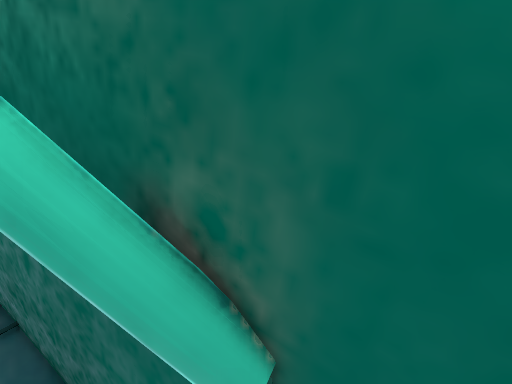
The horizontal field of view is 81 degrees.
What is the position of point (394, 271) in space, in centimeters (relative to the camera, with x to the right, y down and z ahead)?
(9.6, 5.5, 21.1)

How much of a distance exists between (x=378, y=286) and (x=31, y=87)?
20.52 inches

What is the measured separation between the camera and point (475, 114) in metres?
0.161

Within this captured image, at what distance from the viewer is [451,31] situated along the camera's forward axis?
0.157 metres

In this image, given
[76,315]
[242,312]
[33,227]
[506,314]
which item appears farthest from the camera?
[76,315]

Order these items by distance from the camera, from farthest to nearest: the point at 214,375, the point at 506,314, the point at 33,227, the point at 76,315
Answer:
the point at 76,315
the point at 214,375
the point at 33,227
the point at 506,314

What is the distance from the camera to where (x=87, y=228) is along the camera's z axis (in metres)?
0.265

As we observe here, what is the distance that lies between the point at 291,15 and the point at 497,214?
0.174 metres

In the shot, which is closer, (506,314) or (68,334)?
(506,314)

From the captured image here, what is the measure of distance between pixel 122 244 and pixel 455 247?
260 millimetres

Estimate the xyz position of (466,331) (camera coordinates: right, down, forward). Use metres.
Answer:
(0.136, 0.090, 0.195)

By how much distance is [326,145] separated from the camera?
213 mm

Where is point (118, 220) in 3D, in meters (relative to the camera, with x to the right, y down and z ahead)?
(-0.129, 0.027, 0.283)

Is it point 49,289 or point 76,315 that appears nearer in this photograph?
point 76,315

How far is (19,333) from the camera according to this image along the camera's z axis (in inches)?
35.81

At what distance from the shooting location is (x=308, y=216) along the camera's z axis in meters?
0.237

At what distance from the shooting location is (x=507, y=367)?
7.37 inches

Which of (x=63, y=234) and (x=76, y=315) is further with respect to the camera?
(x=76, y=315)

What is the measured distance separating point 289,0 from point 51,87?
36.5 cm

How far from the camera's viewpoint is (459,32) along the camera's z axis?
0.510 feet

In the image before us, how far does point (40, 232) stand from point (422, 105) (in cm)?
30.1

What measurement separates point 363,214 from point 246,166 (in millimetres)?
103

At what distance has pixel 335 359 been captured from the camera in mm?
263
